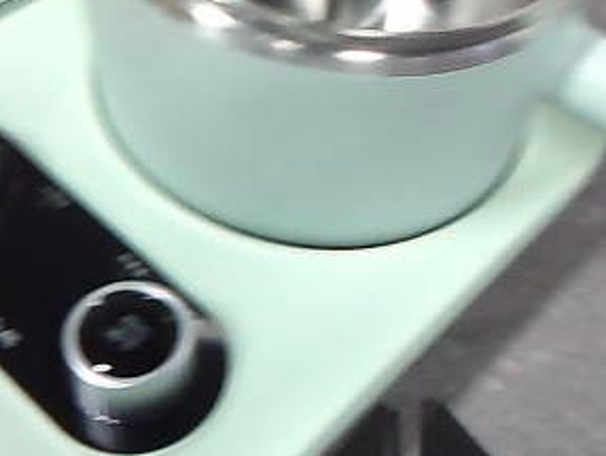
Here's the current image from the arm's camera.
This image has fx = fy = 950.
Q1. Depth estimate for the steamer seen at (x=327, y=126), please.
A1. Around 9.9 in.

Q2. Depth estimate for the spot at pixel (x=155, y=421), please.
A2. Around 10.2 in.

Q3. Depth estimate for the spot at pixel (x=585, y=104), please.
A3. Around 10.9 in.

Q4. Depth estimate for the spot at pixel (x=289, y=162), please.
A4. Around 10.5 in.

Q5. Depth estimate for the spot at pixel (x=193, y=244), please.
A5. Around 11.7 in.

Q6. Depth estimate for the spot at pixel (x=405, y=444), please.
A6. Around 12.8 in.

